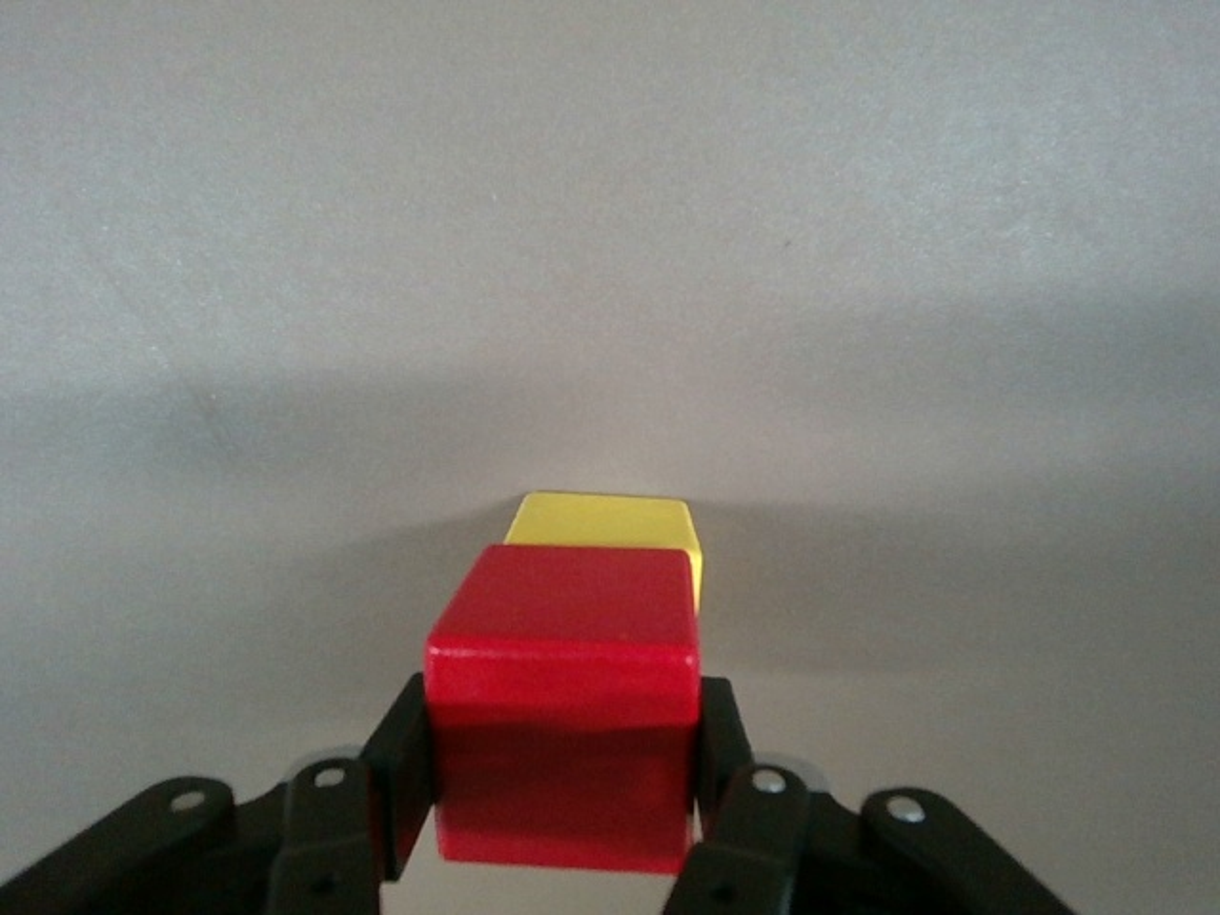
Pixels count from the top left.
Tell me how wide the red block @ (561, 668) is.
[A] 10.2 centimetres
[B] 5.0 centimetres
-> [B]
